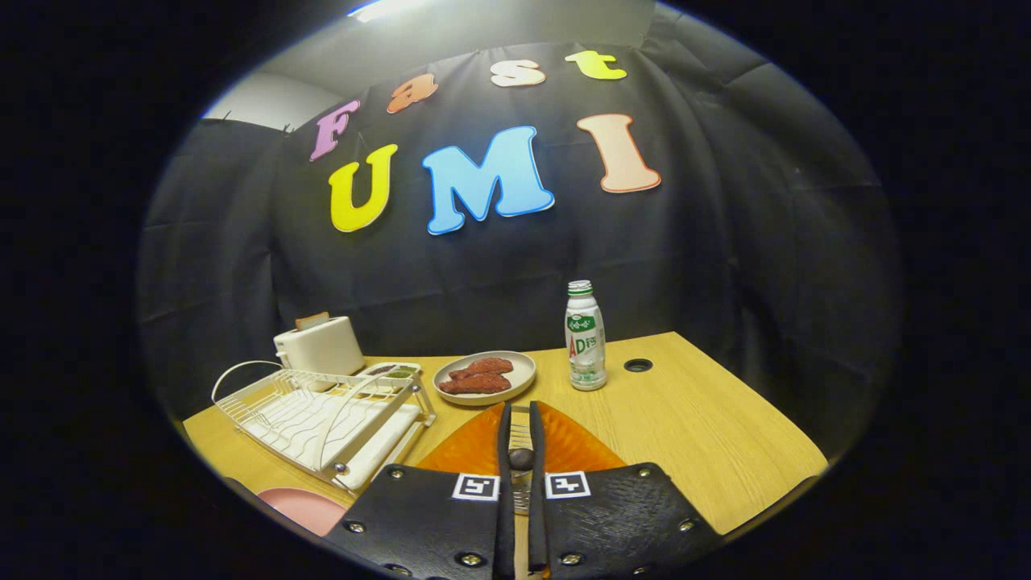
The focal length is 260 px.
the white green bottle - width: 61 mm
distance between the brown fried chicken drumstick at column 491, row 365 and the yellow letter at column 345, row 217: 717 mm
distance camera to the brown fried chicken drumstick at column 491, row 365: 529 mm
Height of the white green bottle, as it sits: 197 mm
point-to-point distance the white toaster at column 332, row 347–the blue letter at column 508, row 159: 707 mm
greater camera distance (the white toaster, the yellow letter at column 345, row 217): the yellow letter
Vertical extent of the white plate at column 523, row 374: 32 mm
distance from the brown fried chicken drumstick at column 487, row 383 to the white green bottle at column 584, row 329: 209 mm
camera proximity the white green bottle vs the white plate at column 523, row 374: the white green bottle
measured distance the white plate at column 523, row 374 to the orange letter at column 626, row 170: 610 mm
